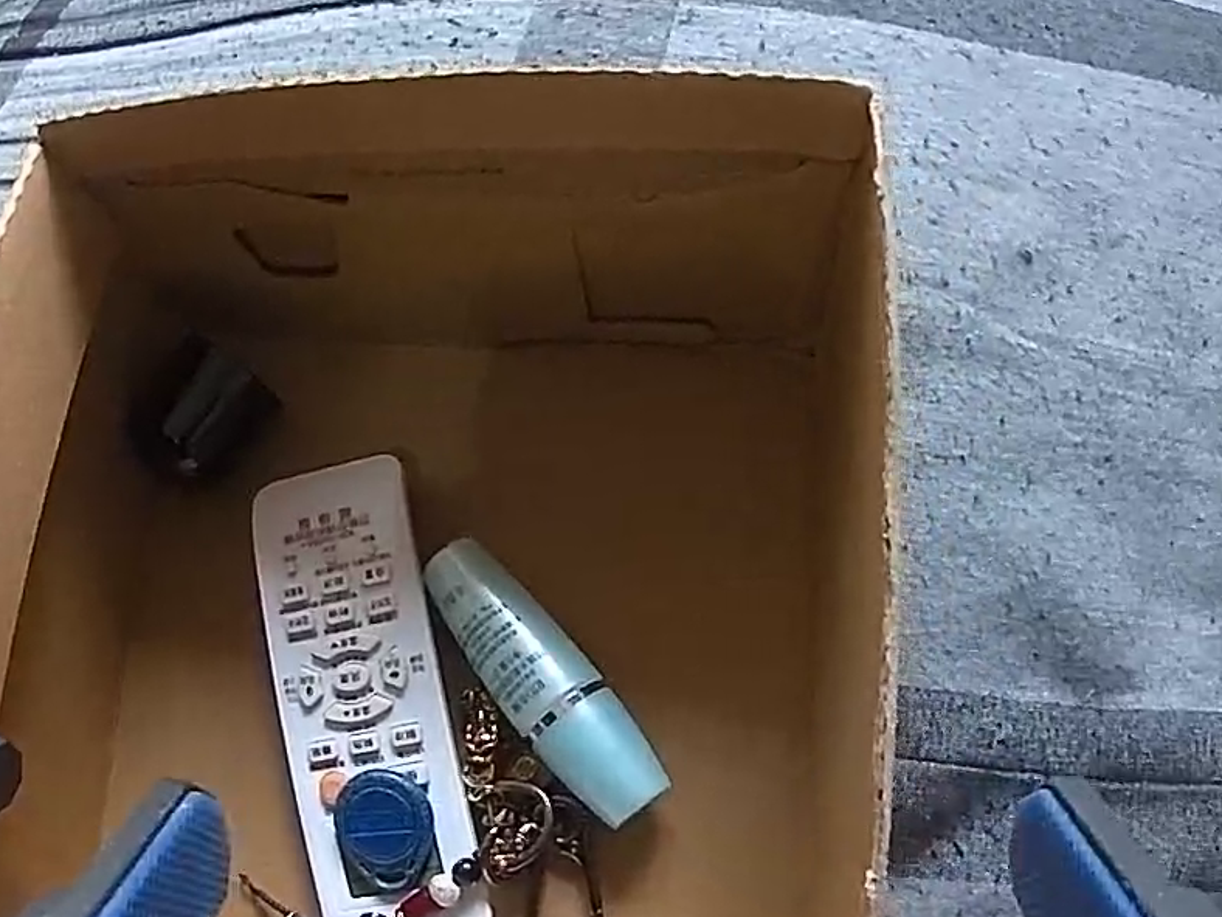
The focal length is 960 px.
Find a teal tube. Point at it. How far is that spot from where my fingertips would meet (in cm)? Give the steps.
Where the fingertips would meet: pixel (634, 774), depth ≈ 12.9 cm
Teal tube: pixel (543, 677), depth ≈ 23.6 cm
Ahead = object depth - fingertip depth = 23.6 - 12.9 = 10.7 cm
Right of the fingertips ≈ -2.2 cm
Down from the fingertips ≈ 0.5 cm
Straight-line distance = √(ahead² + right² + down²) = √(10.7² + (-2.2)² + 0.5²) = 10.9 cm
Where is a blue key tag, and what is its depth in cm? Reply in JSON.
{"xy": [379, 824], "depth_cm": 23.0}
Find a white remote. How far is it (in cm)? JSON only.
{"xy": [341, 647], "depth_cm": 24.5}
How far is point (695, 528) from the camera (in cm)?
27.1
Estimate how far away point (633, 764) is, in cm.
23.2
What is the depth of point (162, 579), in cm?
27.4
